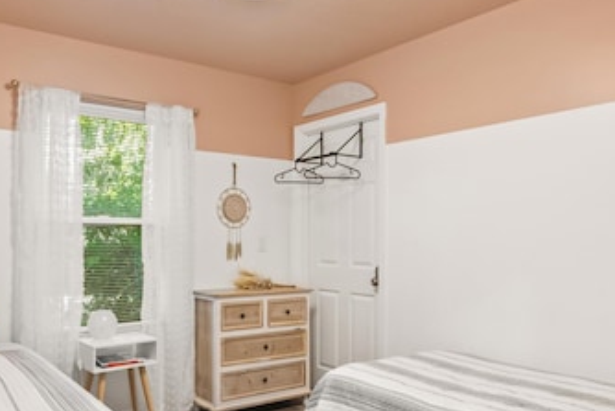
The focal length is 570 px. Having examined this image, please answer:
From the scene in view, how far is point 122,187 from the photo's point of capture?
3.85m

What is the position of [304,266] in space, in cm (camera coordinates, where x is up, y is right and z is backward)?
(-50, -3, -467)

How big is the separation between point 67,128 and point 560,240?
2904 millimetres

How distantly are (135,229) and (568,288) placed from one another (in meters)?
2.69

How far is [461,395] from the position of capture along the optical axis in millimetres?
2450

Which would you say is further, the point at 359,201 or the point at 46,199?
the point at 359,201

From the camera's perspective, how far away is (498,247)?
3.25 metres

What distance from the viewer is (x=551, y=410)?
2.26 meters

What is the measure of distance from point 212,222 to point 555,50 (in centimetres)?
249

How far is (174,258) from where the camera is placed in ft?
12.8

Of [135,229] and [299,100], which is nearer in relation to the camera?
[135,229]

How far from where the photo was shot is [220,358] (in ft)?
12.5

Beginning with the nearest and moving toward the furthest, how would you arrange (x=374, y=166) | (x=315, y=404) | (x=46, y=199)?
(x=315, y=404) < (x=46, y=199) < (x=374, y=166)

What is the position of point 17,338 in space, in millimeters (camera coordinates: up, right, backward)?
(-784, -1716, -3267)

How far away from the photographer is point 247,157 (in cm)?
450

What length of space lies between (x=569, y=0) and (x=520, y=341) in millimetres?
1767

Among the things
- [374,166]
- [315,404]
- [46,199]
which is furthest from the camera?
[374,166]

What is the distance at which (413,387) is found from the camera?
2.54m

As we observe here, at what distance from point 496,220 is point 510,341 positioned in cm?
66

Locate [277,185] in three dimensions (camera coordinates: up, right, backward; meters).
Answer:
(0.16, -0.26, -4.67)

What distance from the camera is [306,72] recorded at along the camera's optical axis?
4.53 meters

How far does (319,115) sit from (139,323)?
208 centimetres

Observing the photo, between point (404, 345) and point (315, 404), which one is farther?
point (404, 345)
